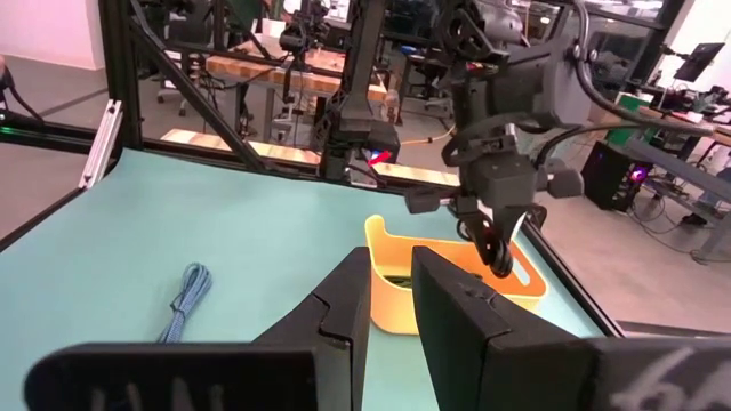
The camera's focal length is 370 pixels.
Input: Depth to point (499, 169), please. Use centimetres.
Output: 35 centimetres
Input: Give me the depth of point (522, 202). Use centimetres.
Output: 35 centimetres
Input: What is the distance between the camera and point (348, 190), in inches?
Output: 27 inches
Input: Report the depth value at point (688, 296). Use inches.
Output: 85 inches
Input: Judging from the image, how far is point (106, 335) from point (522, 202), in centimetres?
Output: 41 centimetres
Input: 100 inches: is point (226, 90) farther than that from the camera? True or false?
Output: False
